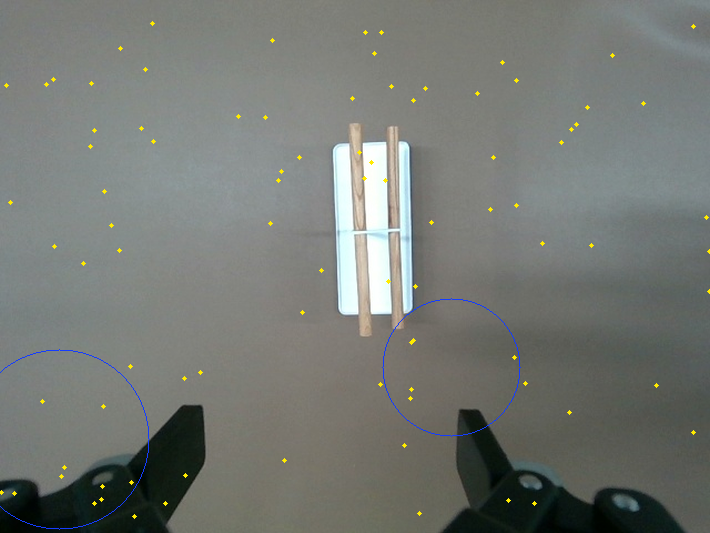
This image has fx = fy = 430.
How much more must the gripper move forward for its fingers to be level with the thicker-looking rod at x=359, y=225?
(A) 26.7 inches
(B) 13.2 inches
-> B
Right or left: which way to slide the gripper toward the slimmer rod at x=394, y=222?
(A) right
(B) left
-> A
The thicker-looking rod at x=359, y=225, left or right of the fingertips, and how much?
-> right: 0.4 inches
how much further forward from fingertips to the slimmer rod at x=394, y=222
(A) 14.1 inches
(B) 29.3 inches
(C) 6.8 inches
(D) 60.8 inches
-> A
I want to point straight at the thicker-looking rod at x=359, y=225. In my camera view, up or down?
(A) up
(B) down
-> A
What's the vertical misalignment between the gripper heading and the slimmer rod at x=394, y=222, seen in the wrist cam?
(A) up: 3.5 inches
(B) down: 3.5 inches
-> A
